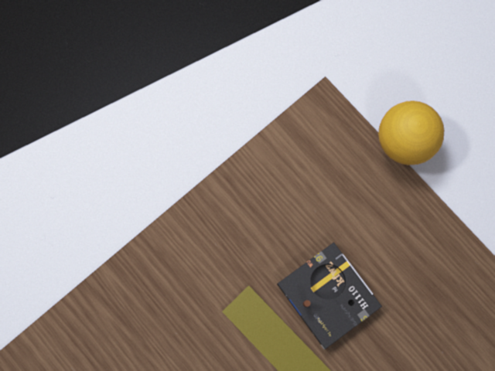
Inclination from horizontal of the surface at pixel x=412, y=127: 11 degrees
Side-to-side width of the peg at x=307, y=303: 5 millimeters
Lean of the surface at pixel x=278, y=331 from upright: 90 degrees
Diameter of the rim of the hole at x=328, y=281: 31 millimeters
